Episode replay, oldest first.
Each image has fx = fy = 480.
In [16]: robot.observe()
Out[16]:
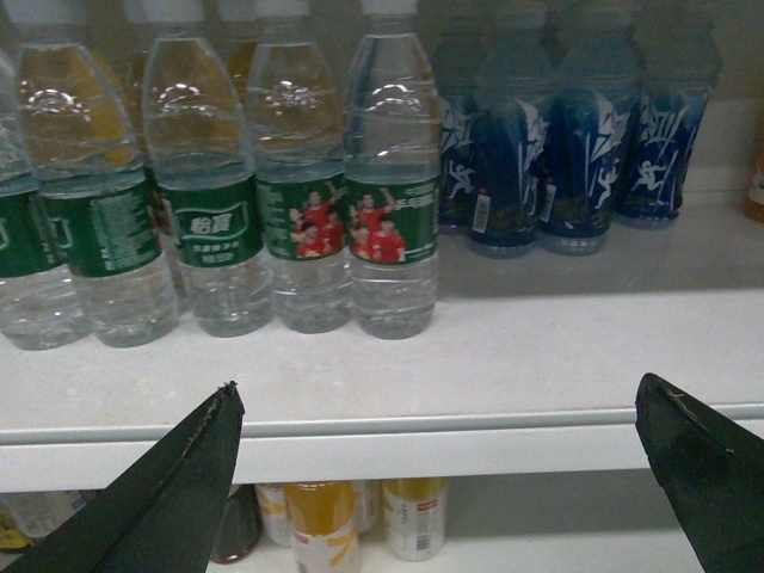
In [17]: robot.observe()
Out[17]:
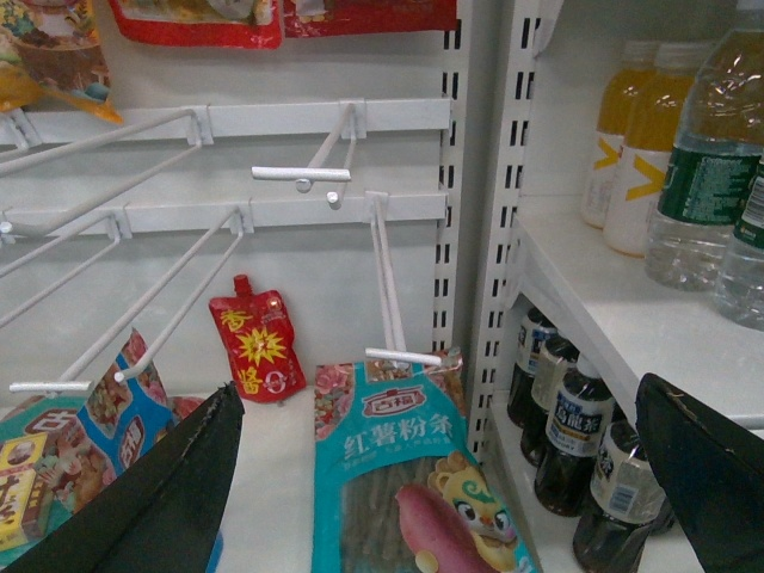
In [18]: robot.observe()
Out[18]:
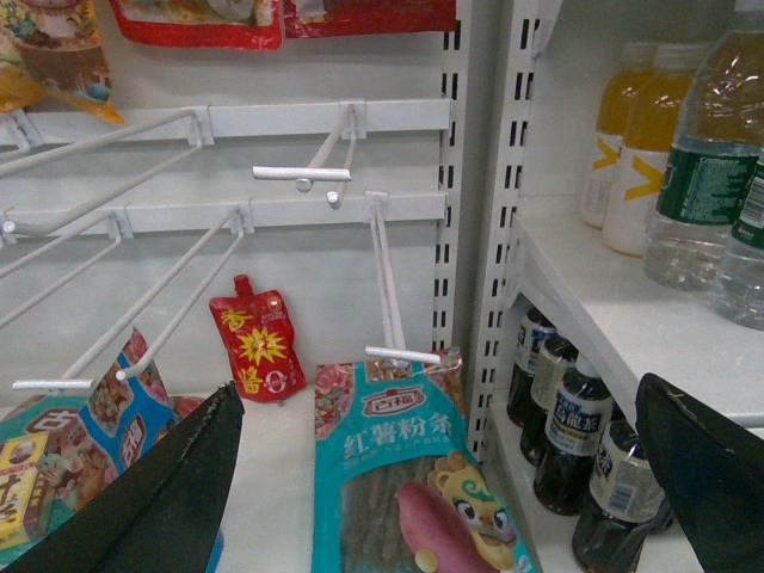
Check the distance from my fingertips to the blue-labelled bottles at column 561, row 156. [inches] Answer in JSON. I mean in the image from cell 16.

{"result_in": 15.6}

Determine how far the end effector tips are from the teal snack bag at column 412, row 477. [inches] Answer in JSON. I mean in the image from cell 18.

{"result_in": 15.9}

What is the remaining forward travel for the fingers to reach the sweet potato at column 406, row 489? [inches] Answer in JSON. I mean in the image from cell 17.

{"result_in": 9.0}

